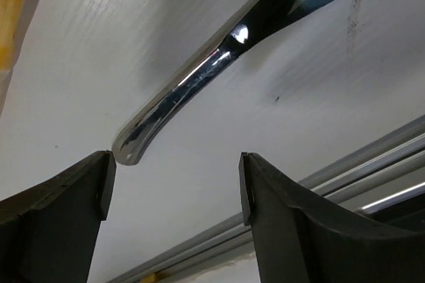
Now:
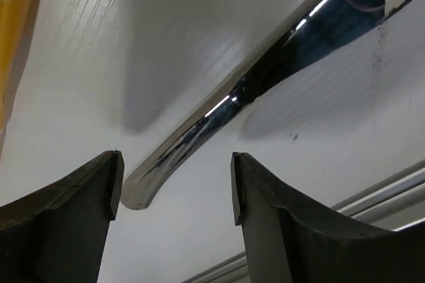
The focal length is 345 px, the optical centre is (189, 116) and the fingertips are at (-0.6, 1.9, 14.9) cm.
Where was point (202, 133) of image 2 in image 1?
[193, 86]
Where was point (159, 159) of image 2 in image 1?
[151, 111]
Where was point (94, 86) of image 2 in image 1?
[96, 33]
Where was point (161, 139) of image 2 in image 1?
[155, 91]
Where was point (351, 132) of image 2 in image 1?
[328, 98]
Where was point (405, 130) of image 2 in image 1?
[378, 99]
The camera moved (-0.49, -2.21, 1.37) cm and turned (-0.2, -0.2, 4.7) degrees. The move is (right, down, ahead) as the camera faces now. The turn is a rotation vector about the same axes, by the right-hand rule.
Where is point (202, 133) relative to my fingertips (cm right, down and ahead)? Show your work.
Match in image 1: (193, 86)
Lens distortion: small
Corrected for the turn = (193, 86) rotated by (0.2, 0.2, -4.7) degrees = (192, 85)
Parallax in y = 85 - 133 = -48 px
Pixels from centre = 85 - 116 = -31 px
Depth = (focal length * move down - pixels from centre * move ahead) / parallax = (345 * (-2.21) - (-31) * 1.37) / (-48) = (-762.45 - (-42.47)) / (-48) = -719.98 / (-48) = 15.0 cm
Right of the camera = (x - centre x) * depth / focal length = (202 - 189) * 15.0 / 345 = 0.6 cm
Down from the camera = (y - centre y) * depth / focal length = (133 - 116) * 15.0 / 345 = 0.7 cm
From the fingertips = (right, down, depth) - fingertips = (0.6, 0.7, 15.0) - (-0.6, 1.9, 14.9) = (1.2, -1.2, 0.1) cm
Would closing now pinch that exact spot? maybe
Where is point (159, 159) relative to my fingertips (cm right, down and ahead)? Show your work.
Match in image 1: (151, 111)
Lens distortion: small
Corrected for the turn = (151, 111) rotated by (0.2, 0.2, -4.7) degrees = (152, 113)
Parallax in y = 113 - 159 = -46 px
Pixels from centre = 113 - 116 = -3 px
Depth = (focal length * move down - pixels from centre * move ahead) / parallax = (345 * (-2.21) - (-3) * 1.37) / (-46) = (-762.45 - (-4.11)) / (-46) = -758.34 / (-46) = 16.5 cm
Right of the camera = (x - centre x) * depth / focal length = (159 - 189) * 16.5 / 345 = -1.4 cm
Down from the camera = (y - centre y) * depth / focal length = (159 - 116) * 16.5 / 345 = 2.1 cm
From the fingertips = (right, down, depth) - fingertips = (-1.4, 2.1, 16.5) - (-0.6, 1.9, 14.9) = (-0.8, 0.2, 1.6) cm
Would closing now pinch that exact spot? maybe
